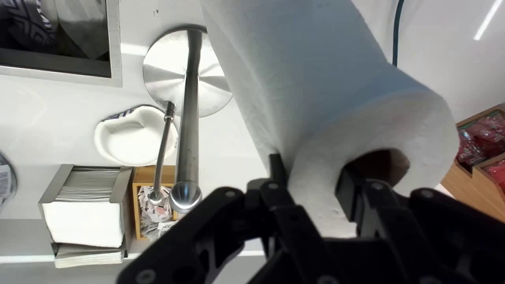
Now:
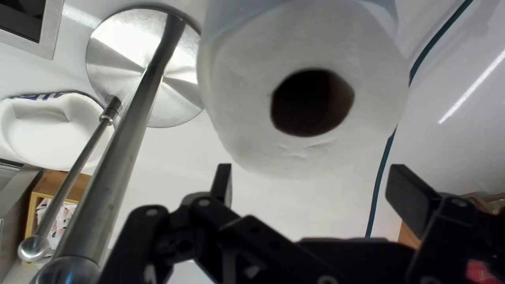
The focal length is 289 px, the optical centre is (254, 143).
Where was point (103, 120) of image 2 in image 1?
[167, 119]
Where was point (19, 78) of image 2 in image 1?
[104, 106]
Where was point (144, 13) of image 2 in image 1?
[174, 35]
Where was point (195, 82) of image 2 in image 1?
[222, 74]
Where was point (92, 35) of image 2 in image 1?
[144, 62]
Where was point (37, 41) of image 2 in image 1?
[110, 76]
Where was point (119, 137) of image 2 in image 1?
[185, 122]
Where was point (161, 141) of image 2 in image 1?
[209, 126]
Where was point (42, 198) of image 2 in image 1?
[139, 186]
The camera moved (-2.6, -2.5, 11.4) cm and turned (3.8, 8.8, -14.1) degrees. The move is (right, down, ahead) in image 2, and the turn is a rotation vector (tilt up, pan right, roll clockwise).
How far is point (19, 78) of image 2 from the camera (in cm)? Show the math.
Same point in image 1: (104, 106)
Lens distortion: small
Without the rotation = (104, 106) rotated by (-3.8, -8.8, 14.1) degrees = (58, 79)
Shift in x = 58 − 19 = 39 px
Pixels from centre = 58 − 254 = -196 px
Depth = (focal length × move right − pixels from centre × move ahead) ÷ shift = (289 × (-2.6) − (-196) × 11.4) ÷ 39 = (-751.4 − (-2234.4)) ÷ 39 = 1483 ÷ 39 = 38.0 cm
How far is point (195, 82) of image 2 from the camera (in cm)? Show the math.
Same point in image 1: (222, 74)
Lens distortion: small
Without the rotation = (222, 74) rotated by (-3.8, -8.8, 14.1) degrees = (193, 81)
Shift in x = 193 − 195 = -2 px, too small to triangulate
Depth by eye ≈ 41.3 cm
